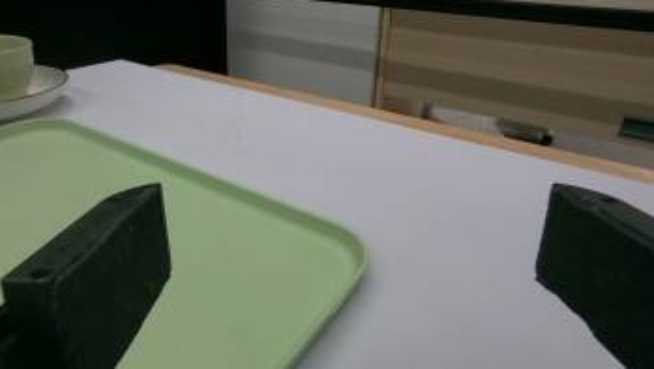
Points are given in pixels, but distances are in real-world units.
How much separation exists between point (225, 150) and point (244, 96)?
0.570 ft

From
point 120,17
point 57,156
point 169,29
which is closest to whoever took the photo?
point 57,156

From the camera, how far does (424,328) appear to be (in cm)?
20.5

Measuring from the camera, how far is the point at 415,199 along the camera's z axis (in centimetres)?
31.7

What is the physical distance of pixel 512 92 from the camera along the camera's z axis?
1.31 metres

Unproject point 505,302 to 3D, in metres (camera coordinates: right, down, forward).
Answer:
(0.096, 0.064, 0.224)

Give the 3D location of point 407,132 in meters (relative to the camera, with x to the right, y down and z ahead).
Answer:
(0.087, -0.057, 0.445)

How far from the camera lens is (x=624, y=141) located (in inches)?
48.10

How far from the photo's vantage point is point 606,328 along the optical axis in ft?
0.24

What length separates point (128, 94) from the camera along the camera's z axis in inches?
20.48

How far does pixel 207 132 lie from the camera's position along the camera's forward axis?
0.42 meters

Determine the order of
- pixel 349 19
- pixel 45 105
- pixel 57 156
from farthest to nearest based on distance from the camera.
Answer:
pixel 349 19 > pixel 45 105 > pixel 57 156

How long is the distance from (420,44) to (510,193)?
1177mm

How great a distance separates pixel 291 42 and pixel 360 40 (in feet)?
0.98

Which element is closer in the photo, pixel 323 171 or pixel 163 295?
pixel 163 295

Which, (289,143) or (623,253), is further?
(289,143)

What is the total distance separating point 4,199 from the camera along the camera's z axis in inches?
11.31

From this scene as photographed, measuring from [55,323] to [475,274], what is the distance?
0.746ft

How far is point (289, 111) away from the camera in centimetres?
48.7

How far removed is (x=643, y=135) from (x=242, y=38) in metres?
1.45

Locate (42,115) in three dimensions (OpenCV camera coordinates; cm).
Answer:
(-31.8, -7.8, 44.2)

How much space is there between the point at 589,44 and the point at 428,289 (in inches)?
48.85

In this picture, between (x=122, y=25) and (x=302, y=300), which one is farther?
(x=122, y=25)
